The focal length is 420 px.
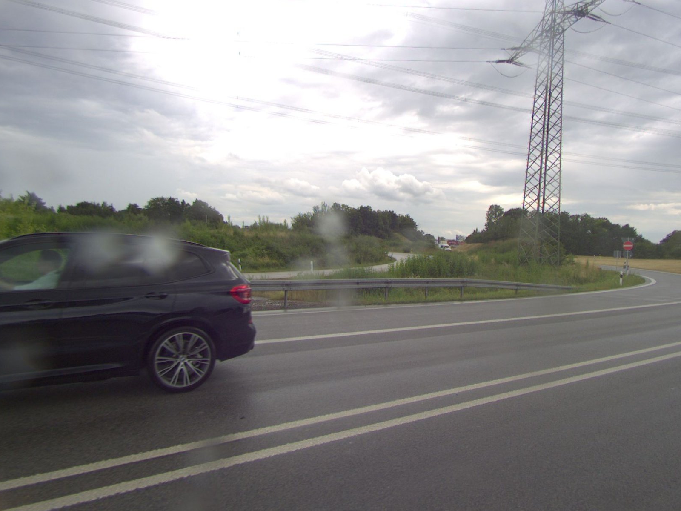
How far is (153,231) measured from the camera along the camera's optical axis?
37435 millimetres

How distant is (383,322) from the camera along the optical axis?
31.0 feet

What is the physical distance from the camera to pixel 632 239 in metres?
35.8

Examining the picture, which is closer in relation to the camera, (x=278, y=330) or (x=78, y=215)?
(x=278, y=330)

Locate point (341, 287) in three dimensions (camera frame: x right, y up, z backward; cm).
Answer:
(1, -43, -577)

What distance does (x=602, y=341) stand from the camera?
767cm

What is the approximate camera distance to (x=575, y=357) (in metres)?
6.51

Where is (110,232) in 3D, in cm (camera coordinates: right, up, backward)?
(-1841, 177, -3405)

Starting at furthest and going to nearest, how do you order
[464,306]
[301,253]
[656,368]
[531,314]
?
1. [301,253]
2. [464,306]
3. [531,314]
4. [656,368]

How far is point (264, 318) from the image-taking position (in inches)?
207

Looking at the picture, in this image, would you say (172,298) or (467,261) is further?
(467,261)

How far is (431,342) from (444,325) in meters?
2.05

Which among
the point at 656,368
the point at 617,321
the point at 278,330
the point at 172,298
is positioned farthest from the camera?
the point at 617,321

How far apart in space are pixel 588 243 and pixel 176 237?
123 ft

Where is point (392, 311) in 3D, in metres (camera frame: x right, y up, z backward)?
(1.44, -1.50, -11.59)

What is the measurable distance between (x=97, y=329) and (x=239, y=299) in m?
1.46

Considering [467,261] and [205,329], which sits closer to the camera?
[205,329]

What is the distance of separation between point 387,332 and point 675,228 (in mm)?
37758

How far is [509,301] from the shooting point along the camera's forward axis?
14844 mm

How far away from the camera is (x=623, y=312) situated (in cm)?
1216

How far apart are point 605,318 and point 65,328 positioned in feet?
38.1

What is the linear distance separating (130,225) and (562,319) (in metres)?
34.9

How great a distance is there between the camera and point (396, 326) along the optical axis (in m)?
9.05
